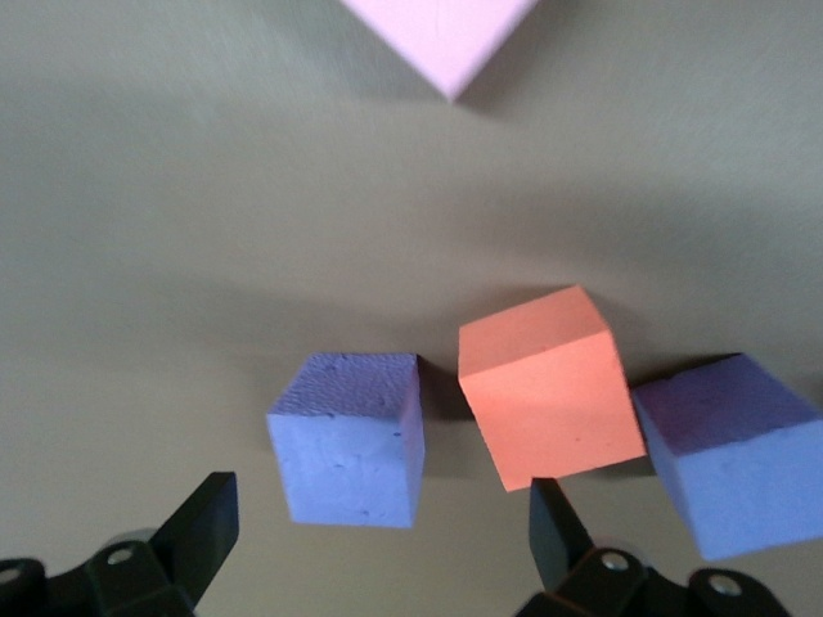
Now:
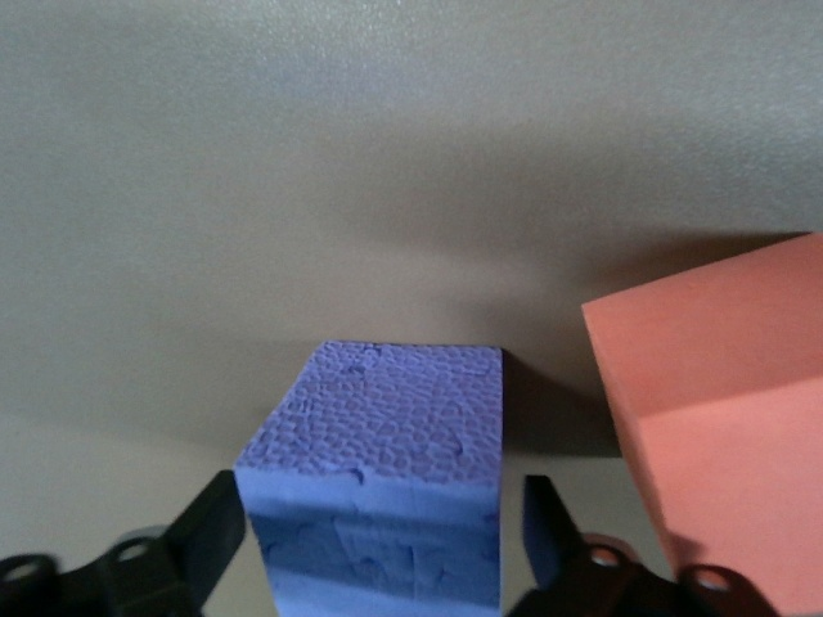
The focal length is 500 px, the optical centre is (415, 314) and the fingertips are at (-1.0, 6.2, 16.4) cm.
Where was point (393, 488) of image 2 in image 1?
[348, 421]
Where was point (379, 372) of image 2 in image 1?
[344, 369]
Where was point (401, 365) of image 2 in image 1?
[357, 365]
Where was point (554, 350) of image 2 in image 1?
[448, 354]
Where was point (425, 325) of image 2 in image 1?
[371, 342]
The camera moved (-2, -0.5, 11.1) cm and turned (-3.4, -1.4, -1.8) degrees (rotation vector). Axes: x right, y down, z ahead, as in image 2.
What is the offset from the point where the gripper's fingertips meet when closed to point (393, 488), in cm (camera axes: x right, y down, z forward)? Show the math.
Match in image 1: (348, 421)
Lens distortion: small
Corrected for the turn = (348, 421) rotated by (3.4, 1.4, 1.8) degrees = (358, 388)
Shift in y = 388 - 488 = -100 px
Pixels from centre = 388 - 314 = 74 px
Depth = (focal length * move down - pixels from centre * move ahead) / shift = (500 * (-0.5) - 74 * 11.1) / (-100) = (-250 - 821.4) / (-100) = -1071.4 / (-100) = 10.7 cm
Right of the camera = (x - centre x) * depth / focal length = (393 - 415) * 10.7 / 500 = -0.5 cm
Down from the camera = (y - centre y) * depth / focal length = (488 - 314) * 10.7 / 500 = 3.7 cm
From the fingertips = (right, down, depth) - fingertips = (-0.5, 3.7, 10.7) - (-1.0, 6.2, 16.4) = (0.5, -2.5, -5.7) cm
Between the fingers? no
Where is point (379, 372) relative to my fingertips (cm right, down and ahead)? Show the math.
Match in image 1: (344, 369)
Lens distortion: small
Corrected for the turn = (344, 369) rotated by (3.4, 1.4, 1.8) degrees = (356, 337)
Shift in y = 337 - 372 = -35 px
Pixels from centre = 337 - 314 = 23 px
Depth = (focal length * move down - pixels from centre * move ahead) / shift = (500 * (-0.5) - 23 * 11.1) / (-35) = (-250 - 255.3) / (-35) = -505.3 / (-35) = 14.4 cm
Right of the camera = (x - centre x) * depth / focal length = (379 - 415) * 14.4 / 500 = -1.0 cm
Down from the camera = (y - centre y) * depth / focal length = (372 - 314) * 14.4 / 500 = 1.7 cm
From the fingertips = (right, down, depth) - fingertips = (-1.0, 1.7, 14.4) - (-1.0, 6.2, 16.4) = (0.0, -4.5, -2.0) cm
Between the fingers? no
